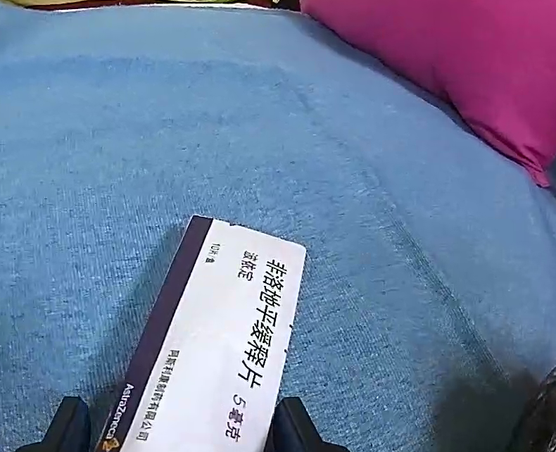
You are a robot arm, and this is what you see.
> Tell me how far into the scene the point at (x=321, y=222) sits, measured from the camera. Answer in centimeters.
20.0 centimeters.
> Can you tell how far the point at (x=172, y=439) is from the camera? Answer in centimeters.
9.1 centimeters.
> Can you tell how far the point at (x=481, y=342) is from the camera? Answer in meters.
0.172 meters.
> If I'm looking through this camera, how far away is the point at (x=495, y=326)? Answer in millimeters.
182 millimeters.
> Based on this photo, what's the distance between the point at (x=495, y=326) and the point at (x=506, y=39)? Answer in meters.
0.270 meters.
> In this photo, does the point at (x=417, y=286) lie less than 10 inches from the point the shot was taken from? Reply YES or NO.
YES.
